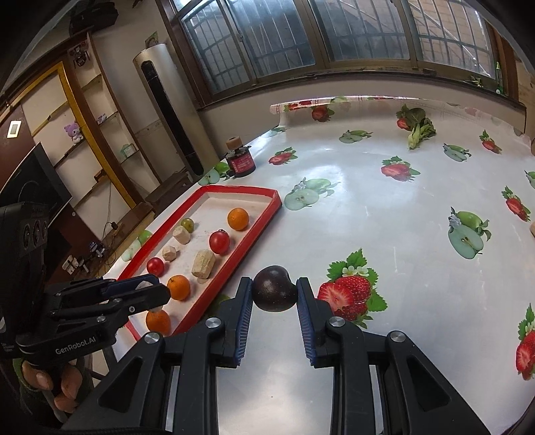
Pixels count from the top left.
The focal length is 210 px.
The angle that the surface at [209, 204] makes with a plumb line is 87°.
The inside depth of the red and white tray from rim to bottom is 0.027 m.
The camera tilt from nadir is 52°.
